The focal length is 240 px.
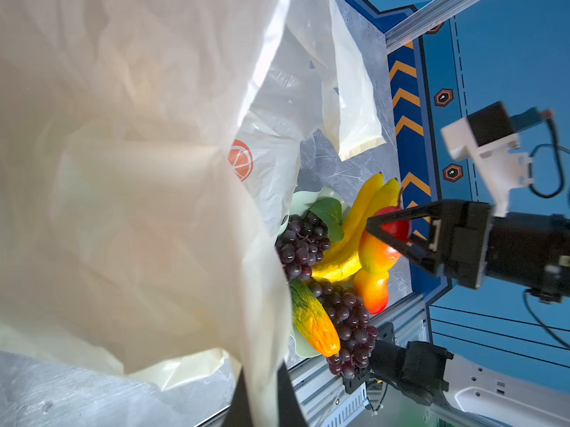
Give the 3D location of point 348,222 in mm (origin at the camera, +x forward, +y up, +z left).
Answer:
(400, -14, -100)

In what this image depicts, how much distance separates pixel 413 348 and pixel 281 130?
1.439 feet

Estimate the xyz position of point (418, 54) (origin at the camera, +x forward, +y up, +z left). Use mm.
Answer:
(734, 437, -389)

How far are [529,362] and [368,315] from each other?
53.1cm

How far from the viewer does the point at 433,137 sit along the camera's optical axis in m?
0.717

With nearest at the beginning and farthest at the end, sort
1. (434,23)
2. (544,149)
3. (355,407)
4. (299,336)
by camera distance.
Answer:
(299,336), (355,407), (544,149), (434,23)

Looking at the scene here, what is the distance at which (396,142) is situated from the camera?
0.788 meters

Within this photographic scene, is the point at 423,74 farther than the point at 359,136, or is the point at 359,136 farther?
the point at 423,74

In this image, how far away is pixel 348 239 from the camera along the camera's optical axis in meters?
0.391

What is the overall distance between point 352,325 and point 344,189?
0.265 meters

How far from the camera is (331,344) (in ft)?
0.994

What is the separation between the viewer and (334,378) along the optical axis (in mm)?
458

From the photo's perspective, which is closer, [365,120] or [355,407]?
[365,120]

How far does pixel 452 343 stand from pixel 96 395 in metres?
0.823

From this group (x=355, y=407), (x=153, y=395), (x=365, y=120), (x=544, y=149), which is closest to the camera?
(x=365, y=120)

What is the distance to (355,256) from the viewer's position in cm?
37.6

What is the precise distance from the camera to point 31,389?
0.189 meters

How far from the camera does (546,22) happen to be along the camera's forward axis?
0.559m

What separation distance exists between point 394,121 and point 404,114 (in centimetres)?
7.9

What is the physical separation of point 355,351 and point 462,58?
738 millimetres

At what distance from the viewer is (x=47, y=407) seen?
19.6 cm

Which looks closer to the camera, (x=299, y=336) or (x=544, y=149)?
(x=299, y=336)

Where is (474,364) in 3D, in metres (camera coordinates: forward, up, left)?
(0.406, -0.221, -0.293)
